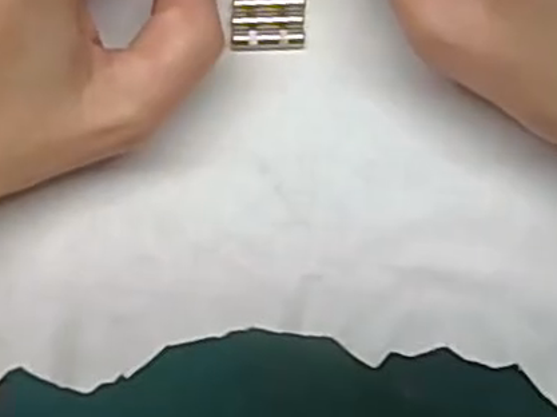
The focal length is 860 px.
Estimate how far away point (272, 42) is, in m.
0.237
